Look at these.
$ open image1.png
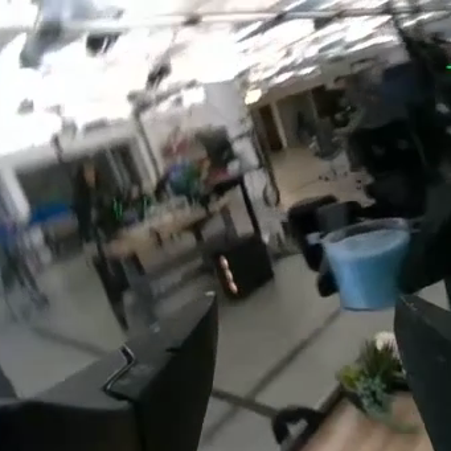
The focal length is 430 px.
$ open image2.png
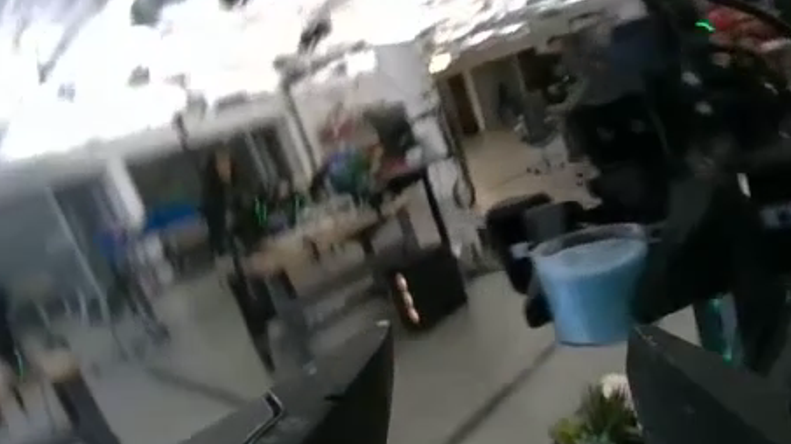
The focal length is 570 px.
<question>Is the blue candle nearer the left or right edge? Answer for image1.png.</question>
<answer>right</answer>
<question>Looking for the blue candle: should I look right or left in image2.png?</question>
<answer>right</answer>
